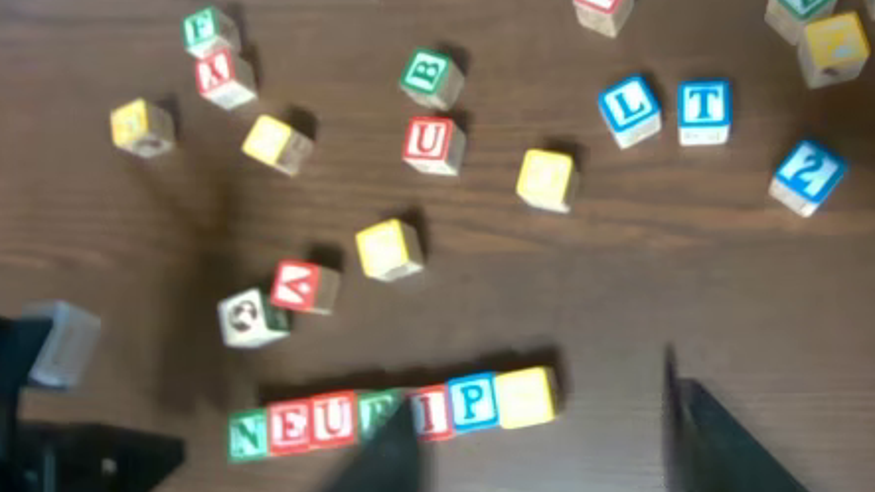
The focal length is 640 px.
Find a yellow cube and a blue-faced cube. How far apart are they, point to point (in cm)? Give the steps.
Yellow cube: at (524, 388), depth ≈ 37.1 cm
Blue-faced cube: at (808, 174), depth ≈ 36.4 cm
Offset across the image ≈ 20.4 cm
Depth offset = 37.1 − 36.4 = 0.7 cm
Distance = √(offset across the image² + depth offset²) = √(20.4² + 0.7²) = 20.4 cm
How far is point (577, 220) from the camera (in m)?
0.420
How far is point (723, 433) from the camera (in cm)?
8.0
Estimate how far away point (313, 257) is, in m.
0.457
